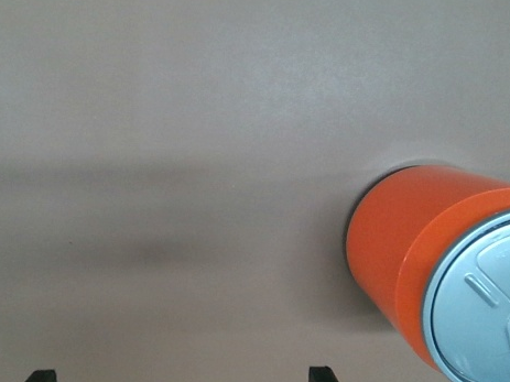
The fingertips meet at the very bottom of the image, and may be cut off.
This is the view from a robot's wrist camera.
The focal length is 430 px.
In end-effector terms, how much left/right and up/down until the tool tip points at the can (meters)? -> 0.195 m right, then 0.019 m up
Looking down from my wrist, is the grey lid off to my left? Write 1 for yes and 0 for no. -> 0
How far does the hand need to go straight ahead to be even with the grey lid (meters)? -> approximately 0.159 m
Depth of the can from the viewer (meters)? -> approximately 0.318 m
